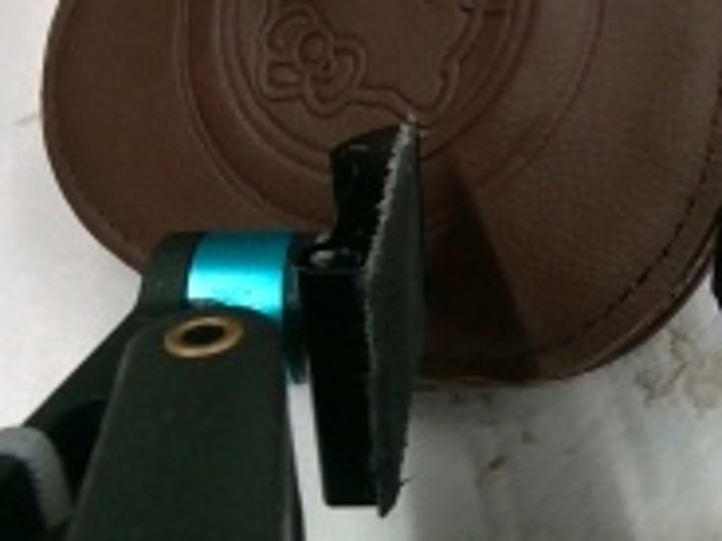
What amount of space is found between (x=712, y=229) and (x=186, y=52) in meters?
0.08

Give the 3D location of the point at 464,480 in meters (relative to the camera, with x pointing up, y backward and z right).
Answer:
(-0.029, -0.119, 0.015)

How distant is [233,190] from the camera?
119 millimetres

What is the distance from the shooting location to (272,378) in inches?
2.73

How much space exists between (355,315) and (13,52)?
0.15 m

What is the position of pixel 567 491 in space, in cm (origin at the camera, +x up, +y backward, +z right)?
(-3.0, -11.4, 2.8)

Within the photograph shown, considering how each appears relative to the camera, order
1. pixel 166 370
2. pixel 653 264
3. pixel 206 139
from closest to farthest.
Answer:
pixel 166 370
pixel 653 264
pixel 206 139

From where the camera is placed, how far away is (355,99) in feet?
0.36

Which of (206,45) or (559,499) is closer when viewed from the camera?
(559,499)

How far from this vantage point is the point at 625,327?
0.328 ft

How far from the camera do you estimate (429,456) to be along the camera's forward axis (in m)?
0.12

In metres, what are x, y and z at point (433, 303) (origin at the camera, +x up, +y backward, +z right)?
(-0.004, -0.106, 0.009)

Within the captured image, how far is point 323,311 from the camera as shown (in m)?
0.08

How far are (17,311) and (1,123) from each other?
48 mm

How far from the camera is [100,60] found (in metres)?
0.14

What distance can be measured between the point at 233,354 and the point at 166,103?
73 mm

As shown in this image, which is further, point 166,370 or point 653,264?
point 653,264

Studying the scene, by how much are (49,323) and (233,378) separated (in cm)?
9.3

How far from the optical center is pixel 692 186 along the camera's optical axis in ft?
0.30

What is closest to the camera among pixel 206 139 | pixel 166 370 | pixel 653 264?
pixel 166 370

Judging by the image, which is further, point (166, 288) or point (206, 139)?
point (206, 139)

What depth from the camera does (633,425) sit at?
0.12 m

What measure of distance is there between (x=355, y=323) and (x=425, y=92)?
0.04 m
